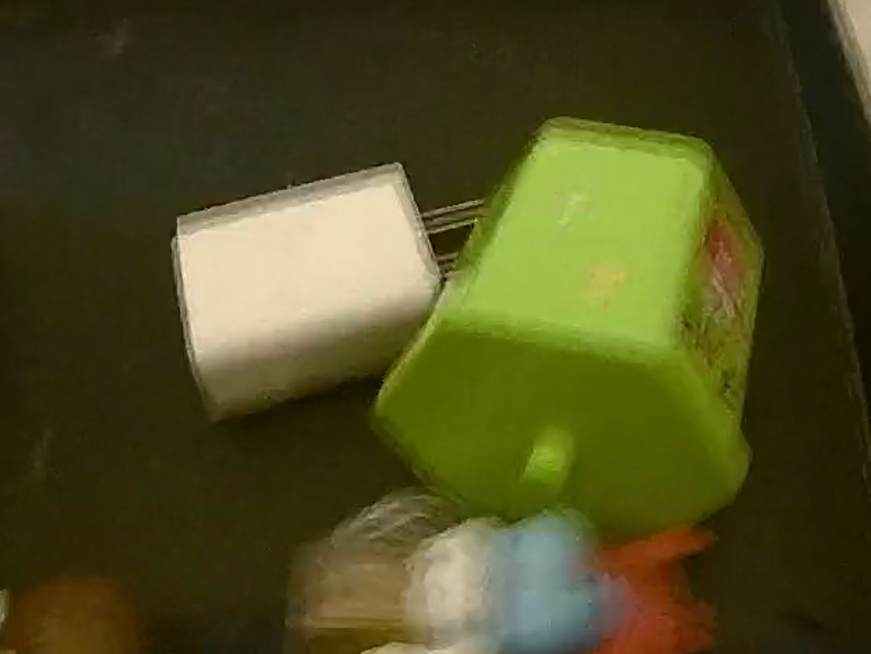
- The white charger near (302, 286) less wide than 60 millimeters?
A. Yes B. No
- A.
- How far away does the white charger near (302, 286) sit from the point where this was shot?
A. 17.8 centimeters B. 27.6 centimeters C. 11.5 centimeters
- A.
